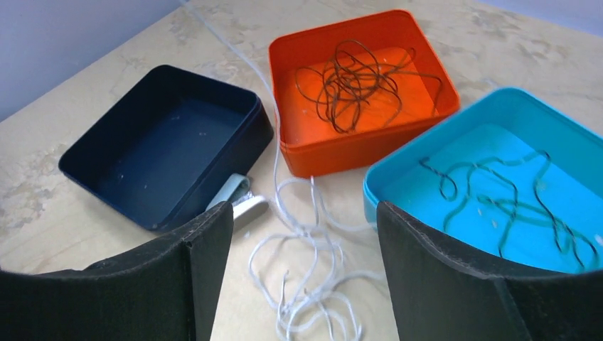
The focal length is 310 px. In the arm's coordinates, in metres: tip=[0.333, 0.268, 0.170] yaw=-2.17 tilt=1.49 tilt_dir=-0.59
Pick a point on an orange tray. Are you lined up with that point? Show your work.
Orange tray: pixel (323, 152)
Going straight down, the gripper lands at: (338, 289)
Error right in the image ≈ -0.004 m
Error up in the image ≈ 0.122 m
Image right, in the arm's axes = (cos(yaw), sin(yaw)) = (cos(-2.17), sin(-2.17)) = (-0.564, -0.826)
Image up, in the arm's axes = (-sin(yaw), cos(yaw)) = (0.826, -0.564)
Move = error right · image right + error up · image up = -0.004 · (-0.564, -0.826) + 0.122 · (0.826, -0.564) = (0.103, -0.066) m
Target = tip + move = (0.333, 0.268) + (0.103, -0.066) = (0.436, 0.202) m
Length of the move = √(0.103² + (-0.066)²) = 0.122 m
Lined up (within 0.02 m)? 0.122 ≥ 0.02, so no
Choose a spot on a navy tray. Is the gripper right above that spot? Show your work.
Navy tray: pixel (183, 134)
Going straight down, the gripper lands at: (338, 289)
Error right in the image ≈ -0.197 m
Error up in the image ≈ 0.209 m
Image right, in the arm's axes = (cos(yaw), sin(yaw)) = (cos(-2.17), sin(-2.17)) = (-0.564, -0.826)
Image up, in the arm's axes = (-sin(yaw), cos(yaw)) = (0.826, -0.564)
Move = error right · image right + error up · image up = -0.197 · (-0.564, -0.826) + 0.209 · (0.826, -0.564) = (0.284, 0.045) m
Target = tip + move = (0.333, 0.268) + (0.284, 0.045) = (0.617, 0.313) m
Length of the move = √(0.284² + 0.045²) = 0.288 m
Lined up (within 0.02 m)? 0.288 ≥ 0.02, so no
